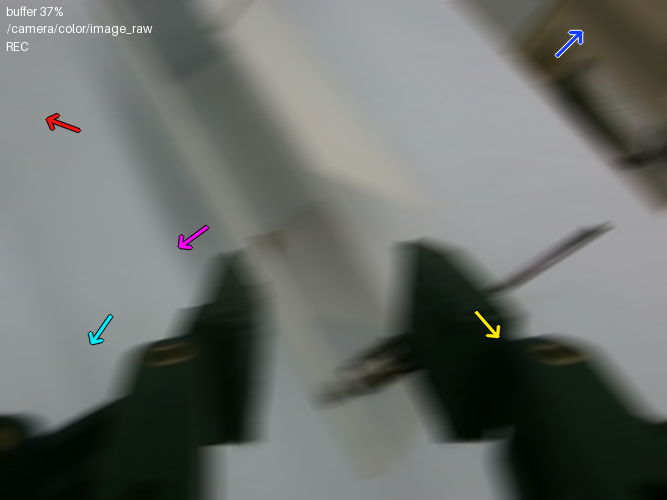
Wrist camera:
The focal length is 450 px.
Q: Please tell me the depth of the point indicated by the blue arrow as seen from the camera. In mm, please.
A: approximately 1322 millimeters
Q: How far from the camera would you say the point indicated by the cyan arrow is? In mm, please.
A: approximately 187 millimeters
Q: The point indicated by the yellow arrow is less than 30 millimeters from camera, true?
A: no
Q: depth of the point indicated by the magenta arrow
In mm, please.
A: approximately 225 millimeters
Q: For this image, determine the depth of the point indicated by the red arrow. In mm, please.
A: approximately 233 millimeters
